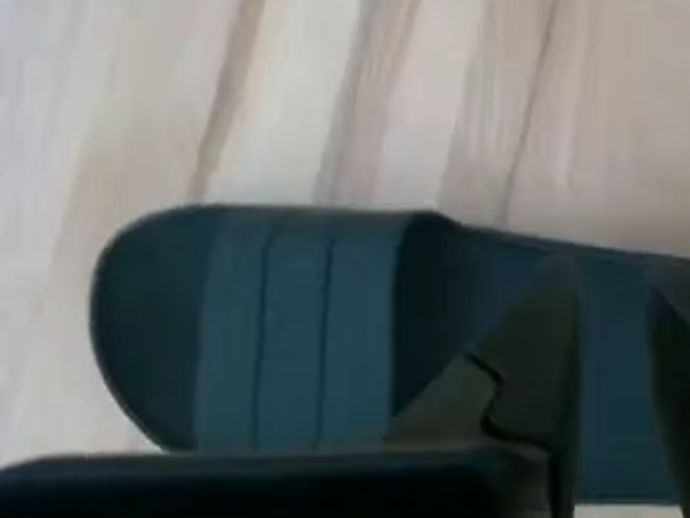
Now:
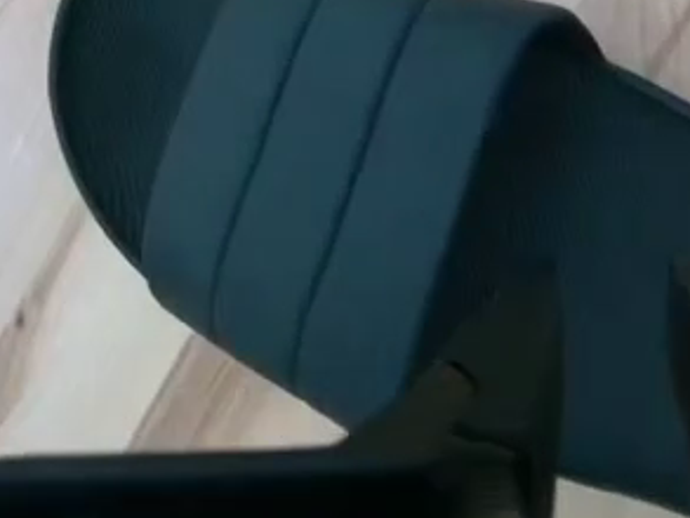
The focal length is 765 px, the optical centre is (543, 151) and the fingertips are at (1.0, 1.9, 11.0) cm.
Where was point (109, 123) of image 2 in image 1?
[149, 370]
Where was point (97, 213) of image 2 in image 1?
[156, 438]
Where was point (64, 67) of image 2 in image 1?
[104, 341]
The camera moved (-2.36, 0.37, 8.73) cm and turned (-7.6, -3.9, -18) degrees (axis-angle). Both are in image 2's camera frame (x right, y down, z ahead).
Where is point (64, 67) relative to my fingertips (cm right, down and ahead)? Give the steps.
Match in image 1: (104, 341)
Lens distortion: small
Without the rotation = (104, 341) rotated by (7.6, 3.9, 18) degrees = (155, 104)
Shift in x = 155 - 64 = 91 px
Pixels from centre = 155 - 543 = -388 px
Depth = (focal length * move right - pixels from centre * move ahead) / shift = (765 * (-2.36) - (-388) * 8.73) / 91 = (-1805.4 - (-3387.24)) / 91 = 1581.84 / 91 = 17.4 cm
Right of the camera = (x - centre x) * depth / focal length = (64 - 543) * 17.4 / 765 = -10.9 cm
Down from the camera = (y - centre y) * depth / focal length = (67 - 151) * 17.4 / 765 = -1.9 cm
From the fingertips = (right, down, depth) - fingertips = (-10.9, -1.9, 17.4) - (1.0, 1.9, 11.0) = (-11.9, -3.8, 6.4) cm
Between the fingers? no
